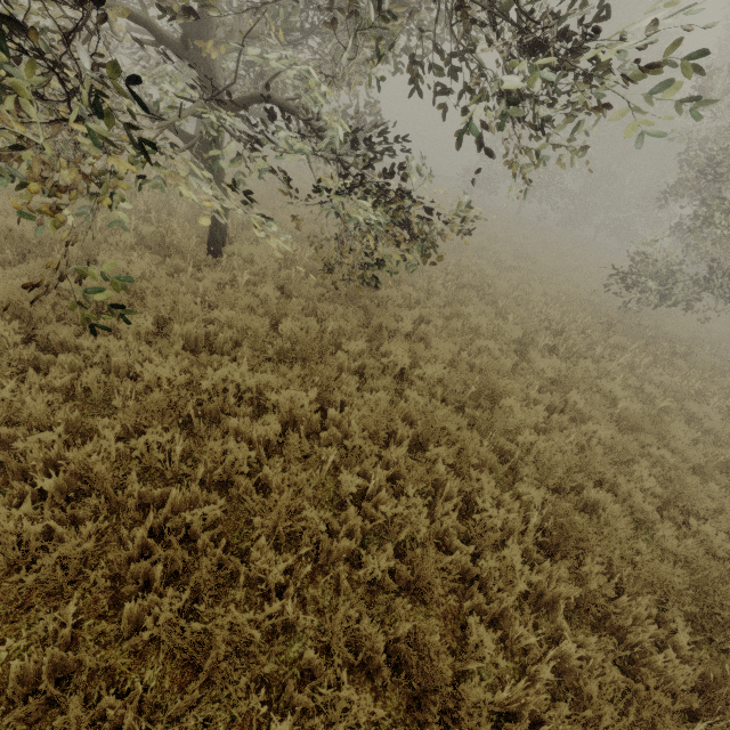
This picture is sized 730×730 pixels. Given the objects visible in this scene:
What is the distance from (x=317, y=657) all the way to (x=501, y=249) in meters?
19.9

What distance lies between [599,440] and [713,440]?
3.62 metres

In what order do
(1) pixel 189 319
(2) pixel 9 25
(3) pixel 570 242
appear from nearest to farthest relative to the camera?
(2) pixel 9 25
(1) pixel 189 319
(3) pixel 570 242

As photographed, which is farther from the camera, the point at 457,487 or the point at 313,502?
the point at 457,487

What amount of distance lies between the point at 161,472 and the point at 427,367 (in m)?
4.36

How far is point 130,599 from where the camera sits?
3023 mm

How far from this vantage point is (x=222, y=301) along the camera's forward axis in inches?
263

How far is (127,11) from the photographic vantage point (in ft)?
9.21

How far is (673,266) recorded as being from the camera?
12344mm

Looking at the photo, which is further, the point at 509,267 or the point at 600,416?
the point at 509,267

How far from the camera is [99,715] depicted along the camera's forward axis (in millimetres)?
2438

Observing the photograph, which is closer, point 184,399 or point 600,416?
point 184,399

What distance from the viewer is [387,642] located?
126 inches

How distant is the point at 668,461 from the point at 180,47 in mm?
10789

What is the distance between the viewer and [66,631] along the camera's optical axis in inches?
102

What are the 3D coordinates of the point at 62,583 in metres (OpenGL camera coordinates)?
(-2.46, -1.78, -2.97)

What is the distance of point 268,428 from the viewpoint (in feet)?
14.6

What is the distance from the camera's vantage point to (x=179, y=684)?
269 cm

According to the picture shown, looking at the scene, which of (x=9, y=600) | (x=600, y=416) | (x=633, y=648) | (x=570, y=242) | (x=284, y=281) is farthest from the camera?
(x=570, y=242)

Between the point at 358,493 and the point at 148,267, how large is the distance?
557 centimetres

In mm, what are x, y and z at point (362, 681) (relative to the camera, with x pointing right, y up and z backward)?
(-23, -2605, -3004)

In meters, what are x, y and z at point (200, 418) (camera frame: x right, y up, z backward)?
(-2.16, -0.70, -4.79)
